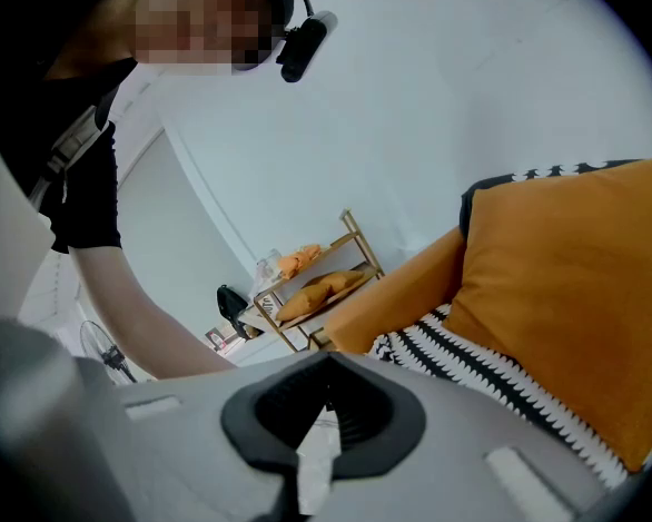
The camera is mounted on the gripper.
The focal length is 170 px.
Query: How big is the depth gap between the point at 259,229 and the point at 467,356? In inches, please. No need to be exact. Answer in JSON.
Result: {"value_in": 34}
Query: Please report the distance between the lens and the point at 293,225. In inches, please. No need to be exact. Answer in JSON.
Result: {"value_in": 44}
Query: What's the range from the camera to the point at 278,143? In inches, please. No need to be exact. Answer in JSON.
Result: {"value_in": 40}
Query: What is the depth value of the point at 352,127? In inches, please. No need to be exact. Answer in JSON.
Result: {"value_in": 39}
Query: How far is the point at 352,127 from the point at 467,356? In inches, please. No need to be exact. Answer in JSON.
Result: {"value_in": 53}
